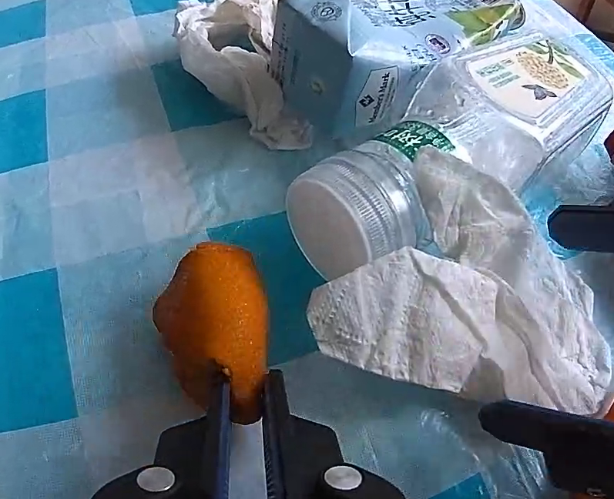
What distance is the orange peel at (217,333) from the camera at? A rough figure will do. 118 mm
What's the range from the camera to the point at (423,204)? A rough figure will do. 138 mm
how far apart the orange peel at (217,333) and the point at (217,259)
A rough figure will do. 22 mm
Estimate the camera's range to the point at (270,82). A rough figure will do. 187 mm
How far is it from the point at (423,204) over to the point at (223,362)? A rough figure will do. 73 mm
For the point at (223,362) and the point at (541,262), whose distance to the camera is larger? The point at (541,262)
